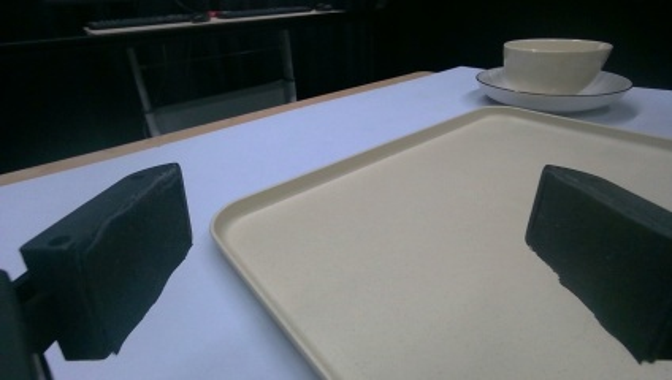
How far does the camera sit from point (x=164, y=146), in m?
Maybe 0.401 m.
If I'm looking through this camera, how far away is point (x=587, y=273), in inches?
Its depth is about 3.0 in.
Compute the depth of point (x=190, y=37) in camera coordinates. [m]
Roughly 1.141 m.
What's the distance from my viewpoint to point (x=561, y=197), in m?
It's about 0.082 m away.
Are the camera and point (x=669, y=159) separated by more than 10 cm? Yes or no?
Yes
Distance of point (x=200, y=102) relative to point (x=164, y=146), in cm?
136.3 cm
